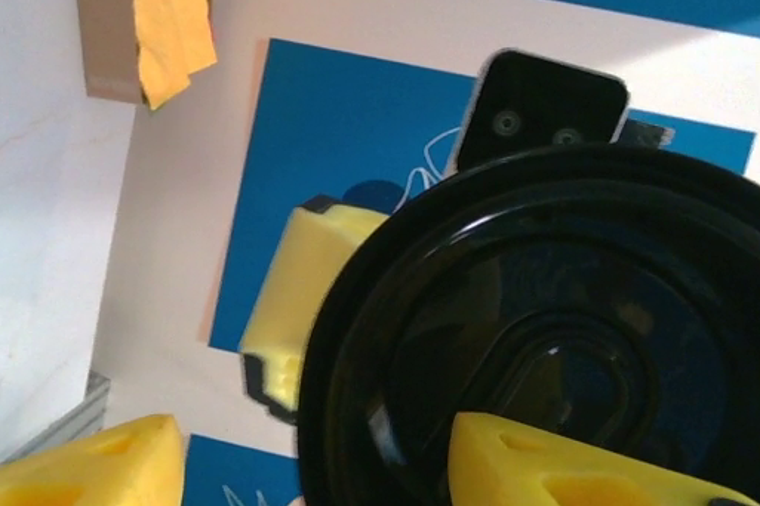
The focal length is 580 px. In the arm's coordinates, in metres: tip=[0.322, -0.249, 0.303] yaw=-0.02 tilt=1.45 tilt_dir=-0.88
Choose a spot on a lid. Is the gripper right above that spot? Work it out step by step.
Lid: at (542, 361)
Going straight down, the gripper lands at: (315, 443)
Offset right in the image ≈ 0.020 m
Offset up in the image ≈ -0.005 m (as if seen from straight overhead; perspective puts the point's pixel above the landing spot)
Image right, in the arm's axes = (cos(yaw), sin(yaw)) = (cos(-0.02), sin(-0.02)) = (1.000, -0.020)
Image up, in the arm's axes = (-sin(yaw), cos(yaw)) = (0.020, 1.000)
Move = offset right · image right + offset up · image up = 0.020 · (1.000, -0.020) + (-0.005) · (0.020, 1.000) = (0.020, -0.005) m
Target = tip + move = (0.322, -0.249) + (0.020, -0.005) = (0.342, -0.254) m
Length of the move = √(0.020² + (-0.005)²) = 0.021 m
Lined up (within 0.02 m)? 0.021 ≥ 0.02, so no
